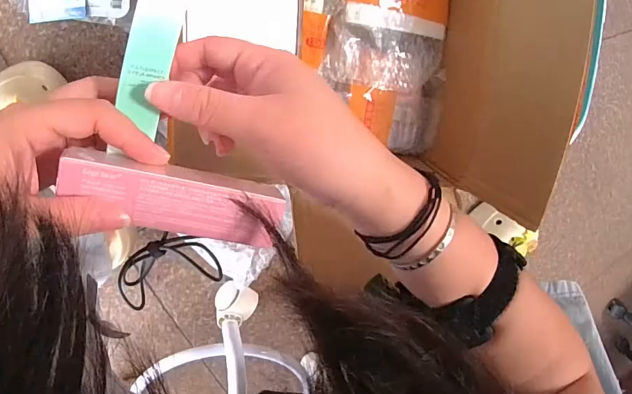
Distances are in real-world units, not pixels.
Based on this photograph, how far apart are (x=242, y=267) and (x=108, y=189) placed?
37.6 cm

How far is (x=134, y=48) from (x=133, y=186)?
2.56 inches

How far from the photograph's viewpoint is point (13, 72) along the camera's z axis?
0.318 metres

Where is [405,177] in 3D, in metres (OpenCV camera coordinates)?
(0.044, -0.010, 0.205)

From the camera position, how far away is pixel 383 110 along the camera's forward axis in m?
0.393

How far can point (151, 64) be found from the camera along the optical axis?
0.589 ft

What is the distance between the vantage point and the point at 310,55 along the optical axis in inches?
13.58

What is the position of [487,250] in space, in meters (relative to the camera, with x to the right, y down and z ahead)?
(0.098, 0.027, 0.226)

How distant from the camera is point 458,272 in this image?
22.3 cm

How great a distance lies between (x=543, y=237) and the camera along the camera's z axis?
0.773 m

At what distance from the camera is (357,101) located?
379 mm

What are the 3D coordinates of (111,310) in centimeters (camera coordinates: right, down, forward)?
(-27.8, 15.4, 52.4)

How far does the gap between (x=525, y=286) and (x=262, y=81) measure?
18.4cm

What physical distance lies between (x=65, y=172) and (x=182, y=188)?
5.4 cm

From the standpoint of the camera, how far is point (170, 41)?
18.1cm

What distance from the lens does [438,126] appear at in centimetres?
39.5
